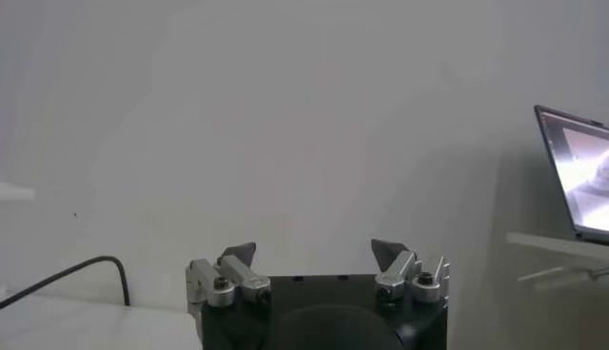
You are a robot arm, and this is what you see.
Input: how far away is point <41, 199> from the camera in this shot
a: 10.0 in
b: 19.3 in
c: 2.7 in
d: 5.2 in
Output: b: 19.3 in
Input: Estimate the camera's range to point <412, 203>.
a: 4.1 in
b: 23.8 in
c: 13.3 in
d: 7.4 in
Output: b: 23.8 in
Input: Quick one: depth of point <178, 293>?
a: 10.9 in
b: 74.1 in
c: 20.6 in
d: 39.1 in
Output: c: 20.6 in
